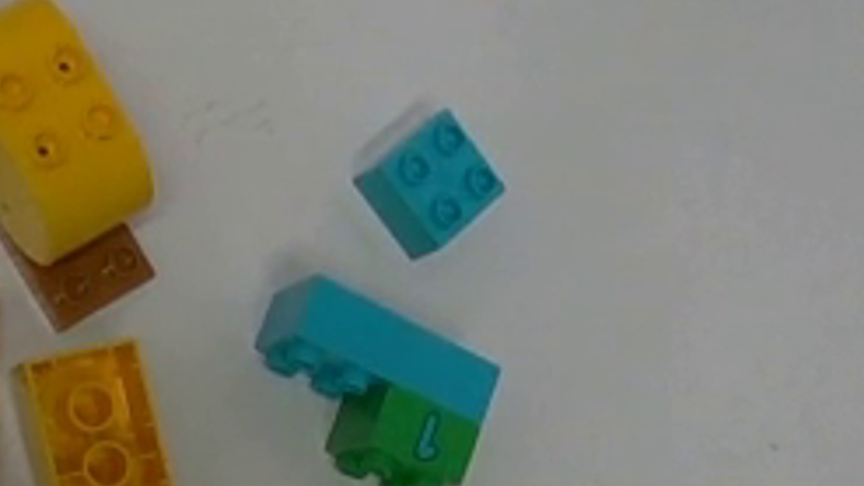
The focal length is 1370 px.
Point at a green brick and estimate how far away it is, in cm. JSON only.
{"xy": [407, 442], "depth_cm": 38.6}
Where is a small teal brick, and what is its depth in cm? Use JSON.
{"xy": [428, 176], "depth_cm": 40.7}
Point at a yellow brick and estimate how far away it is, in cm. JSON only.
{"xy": [43, 124], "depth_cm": 33.5}
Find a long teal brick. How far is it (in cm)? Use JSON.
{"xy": [376, 333], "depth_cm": 38.5}
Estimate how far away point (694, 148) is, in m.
0.473
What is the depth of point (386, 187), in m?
0.409
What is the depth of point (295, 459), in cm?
40.6
